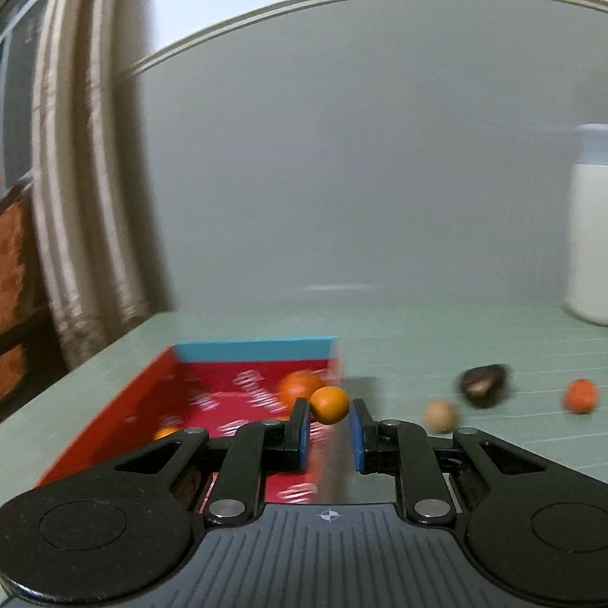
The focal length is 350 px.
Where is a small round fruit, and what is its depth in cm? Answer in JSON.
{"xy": [329, 401], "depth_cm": 12.9}
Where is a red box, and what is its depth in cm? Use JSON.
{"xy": [219, 387], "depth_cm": 33.4}
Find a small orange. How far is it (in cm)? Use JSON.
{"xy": [581, 395], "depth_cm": 23.1}
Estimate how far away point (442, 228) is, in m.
0.50
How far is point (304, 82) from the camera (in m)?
0.47
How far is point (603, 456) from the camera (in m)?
0.19
